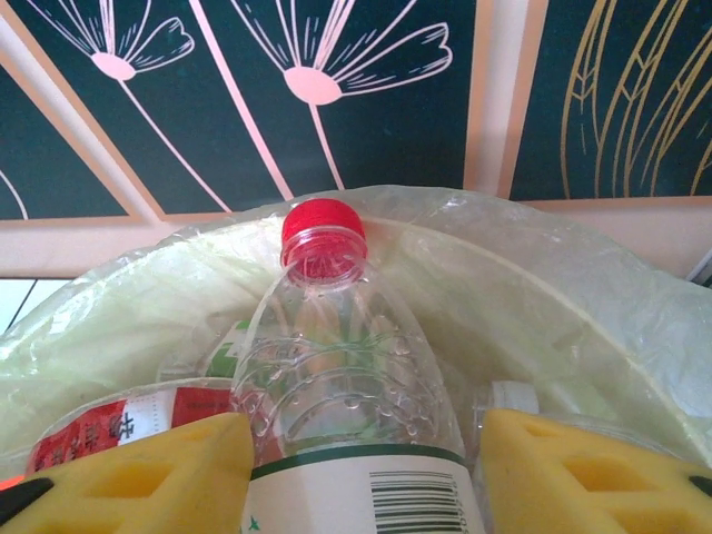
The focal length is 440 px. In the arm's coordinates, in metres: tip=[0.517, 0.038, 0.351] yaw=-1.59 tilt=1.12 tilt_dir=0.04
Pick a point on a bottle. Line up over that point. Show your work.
Bottle: pixel (359, 450)
Spot straight below the gripper: (368, 440)
Error right in the picture ≈ -0.002 m
Error up in the picture ≈ -0.002 m
Picture right, in the arm's axes = (cos(yaw), sin(yaw)) = (cos(-1.59), sin(-1.59)) = (-0.019, -1.000)
Picture up, in the arm's axes = (-sin(yaw), cos(yaw)) = (1.000, -0.019)
Move = error right × picture right + error up × picture up = -0.002 × (-0.019, -1.000) + (-0.002) × (1.000, -0.019) = (-0.002, 0.002) m
Target = tip + move = (0.517, 0.038) + (-0.002, 0.002) = (0.515, 0.040) m
Length of the move = √((-0.002)² + 0.002²) = 0.003 m
Lined up before the move (within 0.02 m)? 0.003 < 0.02, so yes
